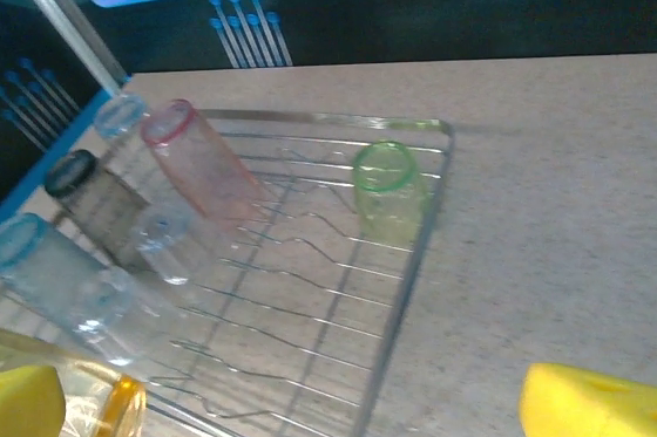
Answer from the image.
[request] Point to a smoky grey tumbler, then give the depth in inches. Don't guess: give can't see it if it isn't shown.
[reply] (94, 191), 18 in
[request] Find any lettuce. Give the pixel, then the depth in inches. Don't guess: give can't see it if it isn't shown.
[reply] can't see it
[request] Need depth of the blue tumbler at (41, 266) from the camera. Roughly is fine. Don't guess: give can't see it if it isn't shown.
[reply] It's about 16 in away.
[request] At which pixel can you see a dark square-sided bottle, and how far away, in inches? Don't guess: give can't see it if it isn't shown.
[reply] can't see it
